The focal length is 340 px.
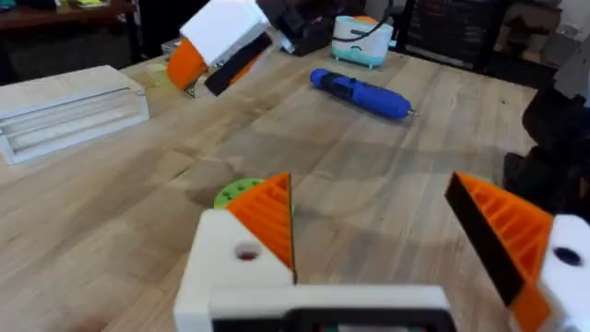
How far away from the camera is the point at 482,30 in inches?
61.69

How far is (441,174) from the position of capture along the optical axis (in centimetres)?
48.9

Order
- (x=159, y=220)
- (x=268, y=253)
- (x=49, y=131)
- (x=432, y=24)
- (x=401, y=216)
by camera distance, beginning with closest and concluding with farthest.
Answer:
(x=268, y=253)
(x=159, y=220)
(x=401, y=216)
(x=49, y=131)
(x=432, y=24)

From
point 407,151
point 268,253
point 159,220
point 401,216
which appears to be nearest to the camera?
point 268,253

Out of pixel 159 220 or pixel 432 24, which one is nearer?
pixel 159 220

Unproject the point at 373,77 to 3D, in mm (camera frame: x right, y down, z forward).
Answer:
(185, -210, 764)

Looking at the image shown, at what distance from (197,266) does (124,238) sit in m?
0.277

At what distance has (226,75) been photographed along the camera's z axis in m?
0.337

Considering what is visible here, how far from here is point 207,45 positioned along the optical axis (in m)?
0.251

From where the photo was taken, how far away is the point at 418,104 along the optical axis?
67.2cm

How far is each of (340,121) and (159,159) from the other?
30.4cm

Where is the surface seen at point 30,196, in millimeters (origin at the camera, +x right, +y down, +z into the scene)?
(-291, 31, 373)

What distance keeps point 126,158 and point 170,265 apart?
191 mm

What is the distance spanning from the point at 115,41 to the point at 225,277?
11.583 ft

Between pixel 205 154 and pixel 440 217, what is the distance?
31.9cm

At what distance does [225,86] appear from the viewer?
0.344 metres

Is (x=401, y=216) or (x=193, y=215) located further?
(x=401, y=216)

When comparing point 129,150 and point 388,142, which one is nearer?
point 129,150

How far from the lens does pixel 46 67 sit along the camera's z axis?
2479 millimetres

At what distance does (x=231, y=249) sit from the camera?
0.112 metres

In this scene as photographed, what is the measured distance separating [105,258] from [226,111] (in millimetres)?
317

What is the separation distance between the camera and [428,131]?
1.933 feet

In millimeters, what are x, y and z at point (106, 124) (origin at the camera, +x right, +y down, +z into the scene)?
(-267, -64, 481)
